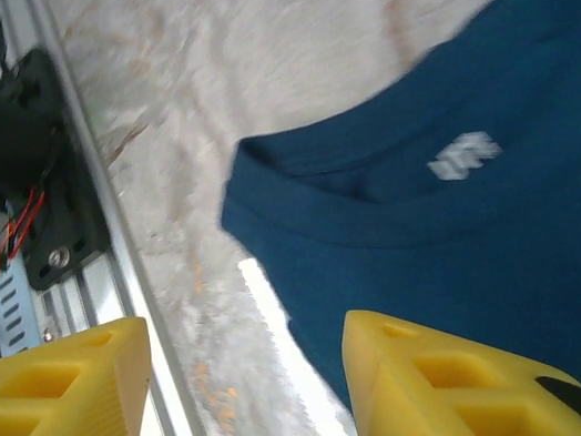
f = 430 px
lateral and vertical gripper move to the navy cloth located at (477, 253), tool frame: 95mm to the right / 33mm down
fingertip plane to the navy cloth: 74mm
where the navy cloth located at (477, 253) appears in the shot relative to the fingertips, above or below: above
